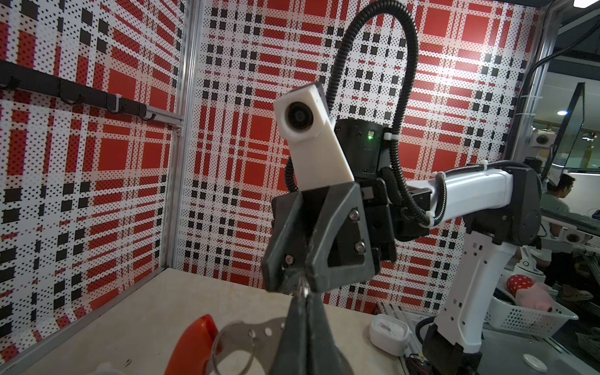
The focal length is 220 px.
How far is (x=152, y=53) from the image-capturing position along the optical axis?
1.871 feet

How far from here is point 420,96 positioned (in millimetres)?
652

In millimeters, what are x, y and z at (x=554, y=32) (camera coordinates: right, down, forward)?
(702, -401, 575)

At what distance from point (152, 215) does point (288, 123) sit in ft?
2.293

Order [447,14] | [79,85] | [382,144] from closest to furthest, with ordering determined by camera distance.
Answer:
1. [382,144]
2. [79,85]
3. [447,14]

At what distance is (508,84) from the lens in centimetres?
62.7

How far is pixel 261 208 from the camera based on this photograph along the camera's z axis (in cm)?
74.4

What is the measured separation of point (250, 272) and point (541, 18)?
1.140 metres

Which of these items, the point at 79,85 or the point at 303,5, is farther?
the point at 303,5

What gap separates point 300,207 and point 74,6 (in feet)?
1.814

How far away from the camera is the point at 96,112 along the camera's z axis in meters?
0.469

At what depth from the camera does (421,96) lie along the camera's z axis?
0.652 meters

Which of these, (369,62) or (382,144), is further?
(369,62)

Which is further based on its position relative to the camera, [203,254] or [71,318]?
[203,254]

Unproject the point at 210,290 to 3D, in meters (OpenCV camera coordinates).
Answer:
(-0.263, 0.283, 0.657)

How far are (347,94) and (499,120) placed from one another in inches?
18.34

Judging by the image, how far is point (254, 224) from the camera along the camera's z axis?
754 millimetres

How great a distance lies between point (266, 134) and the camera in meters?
0.712

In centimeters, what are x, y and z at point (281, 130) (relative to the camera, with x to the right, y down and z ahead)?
(-1.4, -4.3, 17.5)

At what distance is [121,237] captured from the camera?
0.606m

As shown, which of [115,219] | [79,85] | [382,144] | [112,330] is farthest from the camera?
[115,219]

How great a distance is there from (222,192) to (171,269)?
279mm

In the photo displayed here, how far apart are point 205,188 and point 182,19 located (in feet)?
1.571
